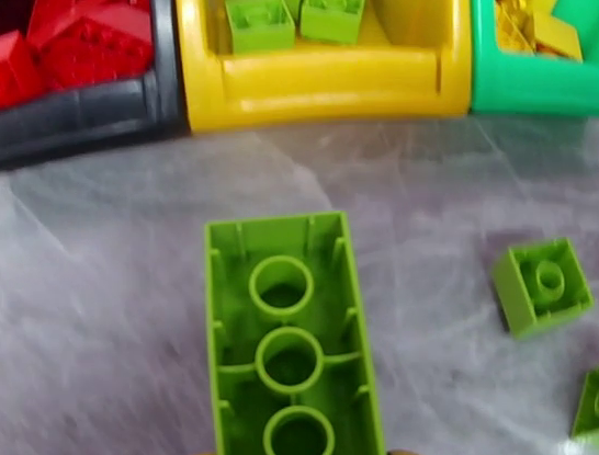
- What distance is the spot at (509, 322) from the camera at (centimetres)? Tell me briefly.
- Estimated at 16.3 cm.
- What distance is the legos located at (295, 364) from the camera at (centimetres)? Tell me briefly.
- Estimated at 9.2 cm.
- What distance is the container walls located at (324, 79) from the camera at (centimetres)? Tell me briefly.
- Estimated at 17.7 cm.
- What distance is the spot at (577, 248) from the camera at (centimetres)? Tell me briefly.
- Estimated at 18.8 cm.
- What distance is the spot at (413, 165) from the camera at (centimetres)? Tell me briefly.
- Estimated at 20.7 cm.
